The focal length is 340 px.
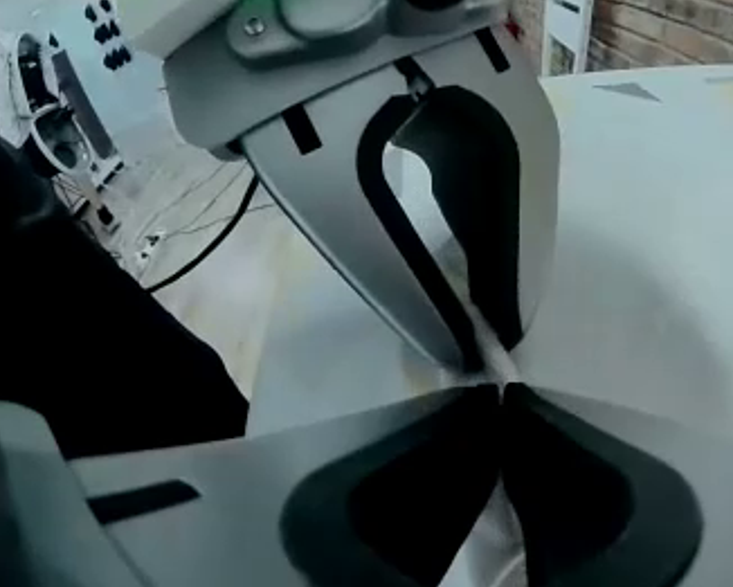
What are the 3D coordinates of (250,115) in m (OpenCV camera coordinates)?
(-0.041, -0.055, 0.108)

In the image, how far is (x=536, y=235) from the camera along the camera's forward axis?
114mm

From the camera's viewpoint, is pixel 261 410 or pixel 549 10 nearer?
pixel 261 410

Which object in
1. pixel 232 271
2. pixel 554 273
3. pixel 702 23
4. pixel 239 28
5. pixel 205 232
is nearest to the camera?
pixel 239 28

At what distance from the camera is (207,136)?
0.360 feet

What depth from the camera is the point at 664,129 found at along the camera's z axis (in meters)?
0.180

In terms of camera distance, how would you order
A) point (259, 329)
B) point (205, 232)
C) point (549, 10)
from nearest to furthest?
1. point (549, 10)
2. point (259, 329)
3. point (205, 232)

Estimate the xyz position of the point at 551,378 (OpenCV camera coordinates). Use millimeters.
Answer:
(71, 37, 123)

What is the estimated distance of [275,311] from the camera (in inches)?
8.05

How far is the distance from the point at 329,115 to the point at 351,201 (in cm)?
2.9

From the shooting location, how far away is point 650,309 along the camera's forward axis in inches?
4.62

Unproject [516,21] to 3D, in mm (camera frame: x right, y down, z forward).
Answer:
(651, -1388, 1275)

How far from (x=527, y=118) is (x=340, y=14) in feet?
0.242

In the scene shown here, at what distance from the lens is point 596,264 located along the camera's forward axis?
142mm

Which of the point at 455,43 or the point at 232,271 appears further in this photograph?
the point at 232,271

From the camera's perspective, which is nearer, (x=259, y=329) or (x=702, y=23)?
(x=702, y=23)

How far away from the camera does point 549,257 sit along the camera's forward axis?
0.116 meters

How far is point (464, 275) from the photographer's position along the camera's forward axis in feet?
0.557

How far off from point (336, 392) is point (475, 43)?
0.153m

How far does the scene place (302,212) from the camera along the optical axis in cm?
11.6

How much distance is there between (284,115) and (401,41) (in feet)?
0.153

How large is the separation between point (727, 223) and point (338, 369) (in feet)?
0.744

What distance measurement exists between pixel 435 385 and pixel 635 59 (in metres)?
0.860
